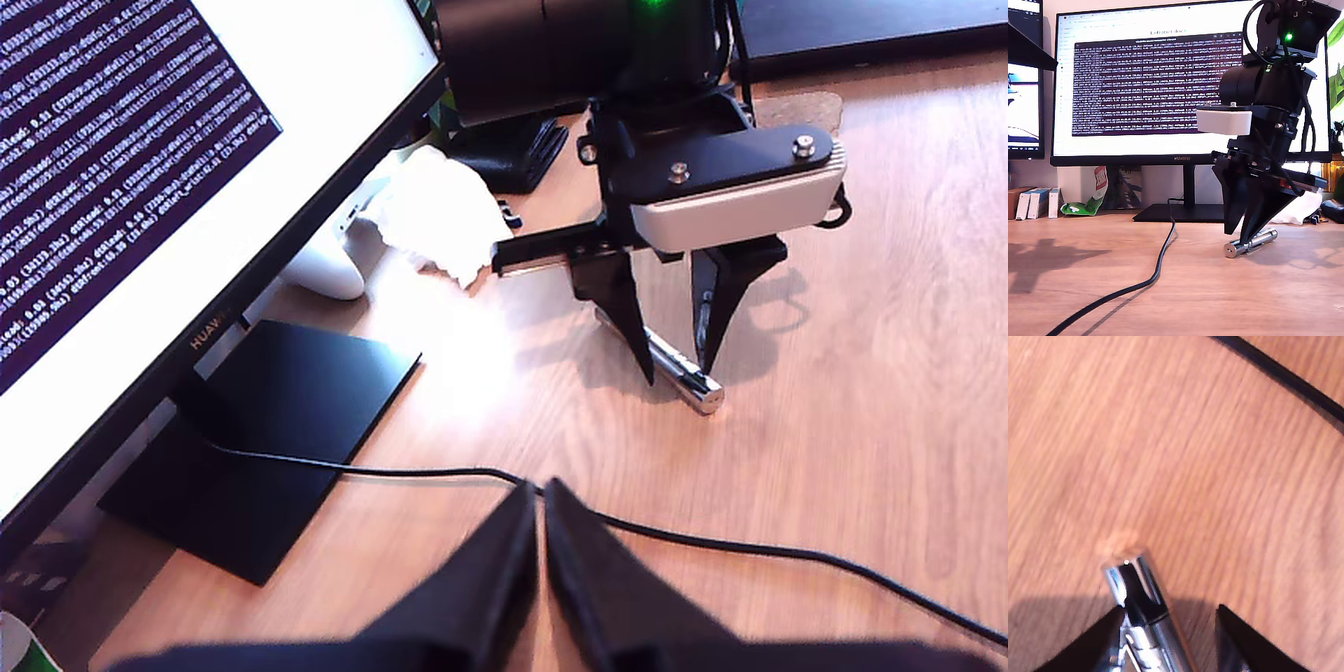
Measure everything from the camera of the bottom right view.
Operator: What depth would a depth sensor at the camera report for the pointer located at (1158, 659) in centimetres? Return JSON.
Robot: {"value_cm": 13.8}
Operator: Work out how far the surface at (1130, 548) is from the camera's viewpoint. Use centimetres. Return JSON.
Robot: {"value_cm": 14.9}
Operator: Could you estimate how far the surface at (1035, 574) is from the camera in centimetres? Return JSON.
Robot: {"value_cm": 14.3}
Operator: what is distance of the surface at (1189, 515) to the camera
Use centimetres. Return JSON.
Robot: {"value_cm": 15.3}
